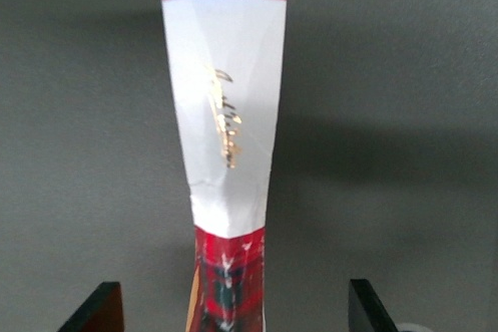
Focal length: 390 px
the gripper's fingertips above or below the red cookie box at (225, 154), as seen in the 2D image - below
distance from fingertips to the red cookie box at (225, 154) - 71 millimetres
